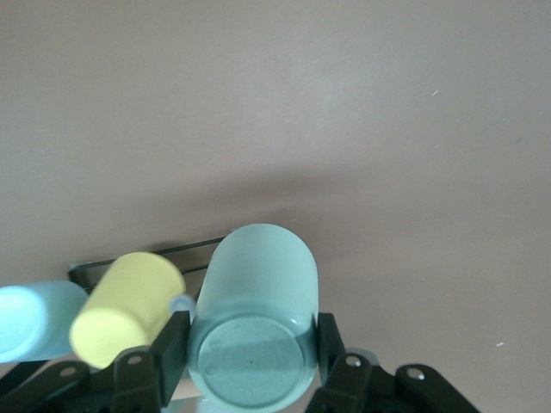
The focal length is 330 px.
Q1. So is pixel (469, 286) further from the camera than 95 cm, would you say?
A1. No.

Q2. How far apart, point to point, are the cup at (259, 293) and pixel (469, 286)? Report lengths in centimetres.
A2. 36.5

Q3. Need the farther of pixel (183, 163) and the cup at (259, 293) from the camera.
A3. pixel (183, 163)

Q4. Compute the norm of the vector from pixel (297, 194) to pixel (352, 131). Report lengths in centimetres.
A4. 9.4

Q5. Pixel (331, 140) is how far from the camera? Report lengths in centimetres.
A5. 37.3

